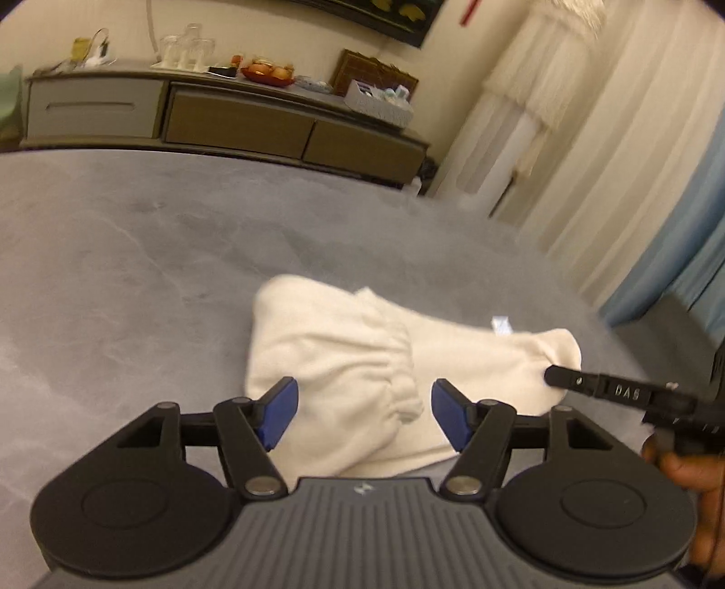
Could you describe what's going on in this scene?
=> A black gripper is facing a partly folded piece of pale clothing on a wide, flat grey surface. Another black gripping tool reaches in from the right and meets the end of the fabric. Behind them are a long, low cabinet with assorted items on top and tall curtains to the right.
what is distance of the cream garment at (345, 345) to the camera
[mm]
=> 184
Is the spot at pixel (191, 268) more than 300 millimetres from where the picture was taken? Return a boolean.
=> False
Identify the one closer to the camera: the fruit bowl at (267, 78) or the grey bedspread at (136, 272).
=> grey bedspread
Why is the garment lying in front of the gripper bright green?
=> It isn't green; it's cream.
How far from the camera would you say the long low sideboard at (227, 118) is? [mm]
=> 1010
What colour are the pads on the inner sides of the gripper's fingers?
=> Blue
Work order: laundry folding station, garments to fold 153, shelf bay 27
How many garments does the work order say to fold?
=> The work order says to fold 153 garments.
